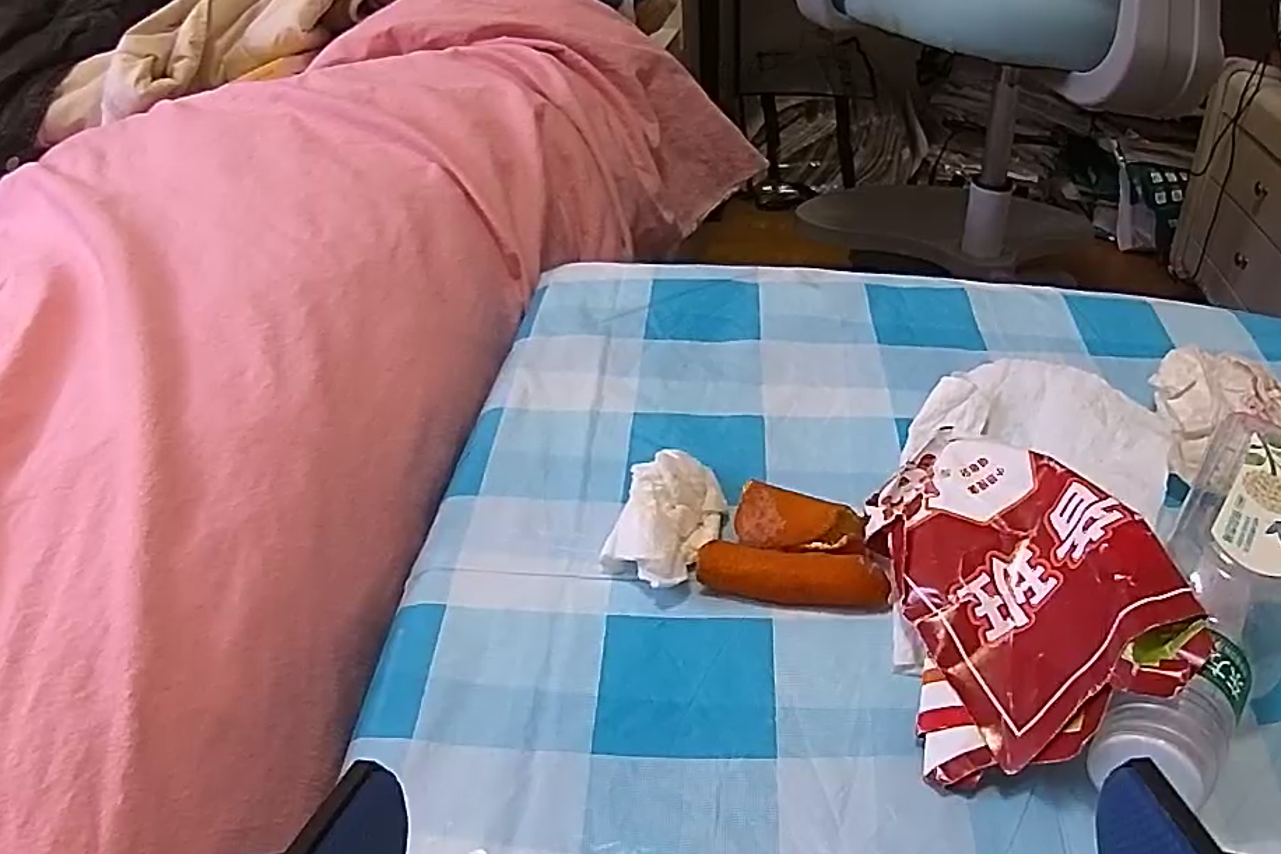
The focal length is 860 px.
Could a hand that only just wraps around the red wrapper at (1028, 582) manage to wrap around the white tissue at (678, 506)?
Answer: yes
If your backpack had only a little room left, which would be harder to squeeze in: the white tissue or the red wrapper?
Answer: the red wrapper
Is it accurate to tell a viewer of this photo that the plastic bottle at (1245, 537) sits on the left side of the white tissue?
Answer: no
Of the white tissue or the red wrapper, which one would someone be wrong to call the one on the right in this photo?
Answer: the white tissue
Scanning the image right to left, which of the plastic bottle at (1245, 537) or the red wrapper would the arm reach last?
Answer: the red wrapper
